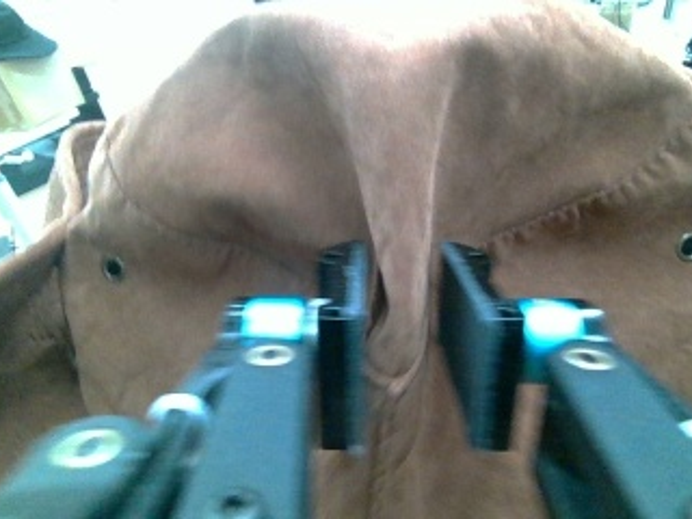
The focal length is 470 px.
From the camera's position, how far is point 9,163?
2.400m

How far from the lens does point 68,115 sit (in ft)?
4.828

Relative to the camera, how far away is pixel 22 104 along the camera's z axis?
4.348 ft

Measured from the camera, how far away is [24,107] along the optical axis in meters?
1.329

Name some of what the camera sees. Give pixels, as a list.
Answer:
- brown suede hat (548, 152)

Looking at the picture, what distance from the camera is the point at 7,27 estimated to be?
1317 millimetres
